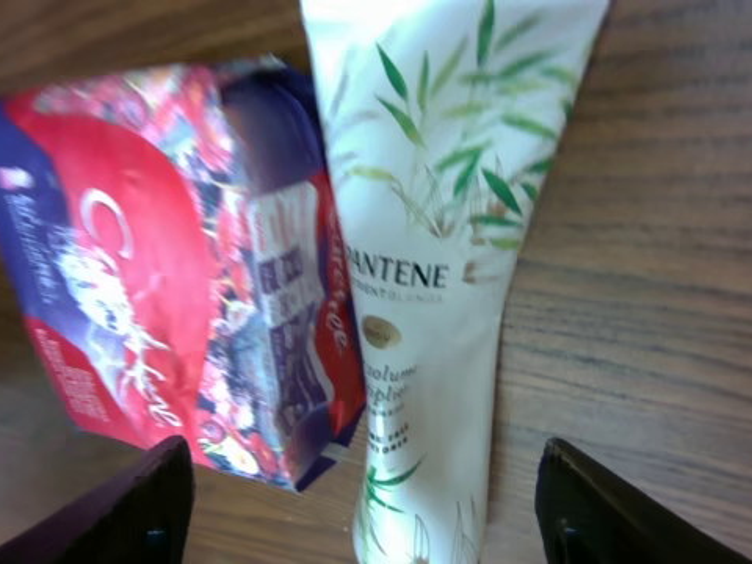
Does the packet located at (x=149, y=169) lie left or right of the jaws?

Left.

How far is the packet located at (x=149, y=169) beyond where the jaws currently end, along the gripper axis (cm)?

Roughly 5.5 cm.

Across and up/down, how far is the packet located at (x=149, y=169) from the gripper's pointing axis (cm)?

5.4 cm to the left, 4.3 cm up.

